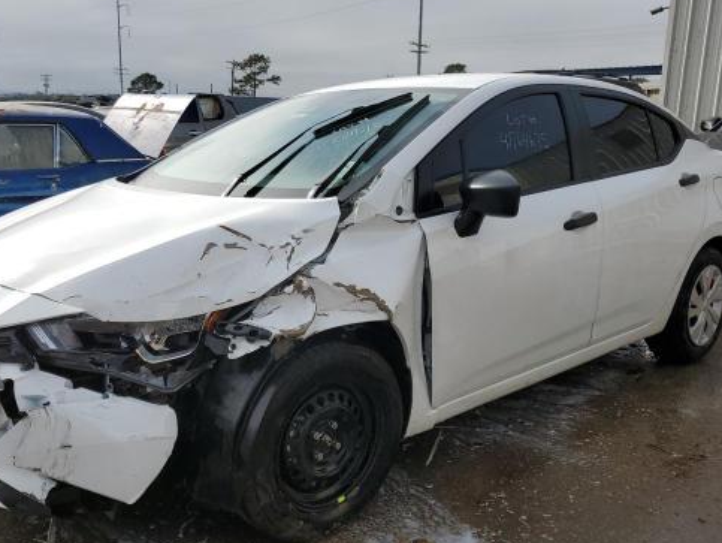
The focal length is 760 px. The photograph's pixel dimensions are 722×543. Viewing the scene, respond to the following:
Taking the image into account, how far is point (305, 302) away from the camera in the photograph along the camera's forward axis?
2564 millimetres

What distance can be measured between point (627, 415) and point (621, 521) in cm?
112

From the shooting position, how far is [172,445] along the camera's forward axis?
233 centimetres

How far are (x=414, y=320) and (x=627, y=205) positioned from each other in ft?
5.11

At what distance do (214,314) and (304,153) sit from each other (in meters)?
1.03

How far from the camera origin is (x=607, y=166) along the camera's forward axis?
3.86 m

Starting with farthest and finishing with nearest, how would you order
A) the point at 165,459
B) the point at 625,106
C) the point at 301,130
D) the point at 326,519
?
the point at 625,106 > the point at 301,130 > the point at 326,519 > the point at 165,459

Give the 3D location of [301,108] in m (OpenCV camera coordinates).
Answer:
(-0.29, -0.80, 3.75)

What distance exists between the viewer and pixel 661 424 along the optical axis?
13.0 feet

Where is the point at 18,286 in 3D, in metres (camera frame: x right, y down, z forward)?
(-1.12, 0.05, 2.43)

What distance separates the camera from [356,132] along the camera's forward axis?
323 cm

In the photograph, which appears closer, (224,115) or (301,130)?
(301,130)

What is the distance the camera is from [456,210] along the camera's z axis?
120 inches

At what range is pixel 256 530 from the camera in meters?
2.68

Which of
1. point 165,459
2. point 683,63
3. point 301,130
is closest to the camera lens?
point 165,459

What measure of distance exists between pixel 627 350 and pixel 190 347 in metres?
3.56

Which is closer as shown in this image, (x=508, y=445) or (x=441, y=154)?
(x=441, y=154)

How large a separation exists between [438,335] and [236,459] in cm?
96

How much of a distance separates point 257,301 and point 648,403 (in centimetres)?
263

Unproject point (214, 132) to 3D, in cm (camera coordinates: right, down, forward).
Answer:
(-77, -73, 400)

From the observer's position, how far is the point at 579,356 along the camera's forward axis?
12.5ft

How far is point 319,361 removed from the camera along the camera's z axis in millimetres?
2580

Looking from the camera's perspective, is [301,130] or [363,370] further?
[301,130]
